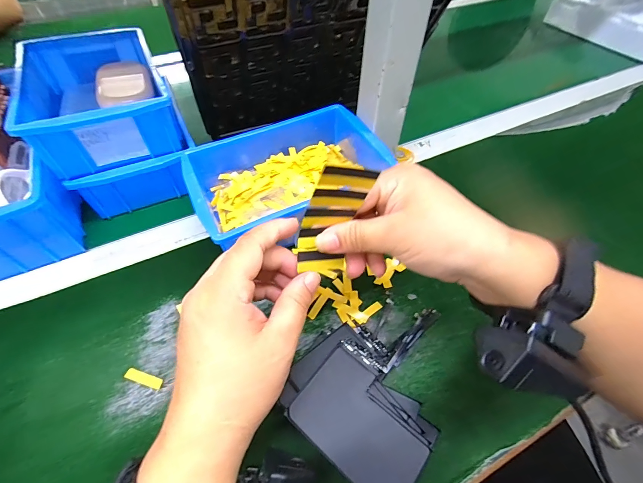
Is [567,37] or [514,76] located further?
[514,76]

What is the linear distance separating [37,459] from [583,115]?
0.742 metres

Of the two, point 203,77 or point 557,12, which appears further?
point 557,12

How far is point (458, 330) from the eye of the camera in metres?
0.282

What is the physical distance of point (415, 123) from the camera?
2071 mm

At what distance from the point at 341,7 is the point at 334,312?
297mm

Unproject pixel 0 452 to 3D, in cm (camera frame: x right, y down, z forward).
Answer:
(-23.2, 15.2, 22.7)

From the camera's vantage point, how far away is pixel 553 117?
0.486 meters

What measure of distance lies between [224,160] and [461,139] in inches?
12.80

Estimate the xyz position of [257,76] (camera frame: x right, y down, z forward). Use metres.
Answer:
(-0.074, -0.191, 0.365)

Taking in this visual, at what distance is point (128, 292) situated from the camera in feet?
1.024

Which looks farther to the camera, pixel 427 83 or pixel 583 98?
pixel 427 83

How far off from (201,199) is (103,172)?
121 mm

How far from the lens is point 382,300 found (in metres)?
0.299

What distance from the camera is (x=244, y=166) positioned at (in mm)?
377

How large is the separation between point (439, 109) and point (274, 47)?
1.914 meters

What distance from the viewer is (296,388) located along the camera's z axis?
23.5 centimetres

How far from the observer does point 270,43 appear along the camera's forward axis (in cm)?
31.7

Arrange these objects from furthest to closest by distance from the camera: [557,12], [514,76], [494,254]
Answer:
[514,76] → [557,12] → [494,254]

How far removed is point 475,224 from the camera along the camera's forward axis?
0.183m

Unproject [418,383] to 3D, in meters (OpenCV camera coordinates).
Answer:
(0.079, 0.115, 0.256)

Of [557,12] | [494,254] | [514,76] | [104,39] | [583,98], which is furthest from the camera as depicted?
[514,76]

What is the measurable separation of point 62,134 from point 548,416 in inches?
18.31
